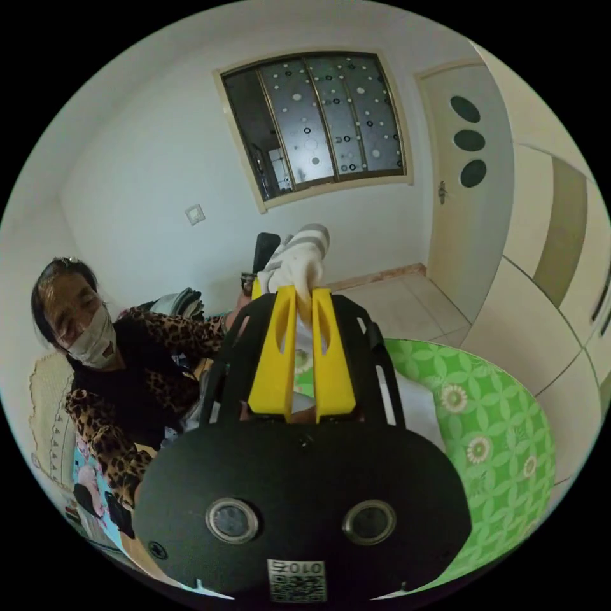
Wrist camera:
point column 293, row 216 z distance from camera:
1.52 meters.
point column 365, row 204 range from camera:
1.46 meters.
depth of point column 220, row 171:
1.18 meters.
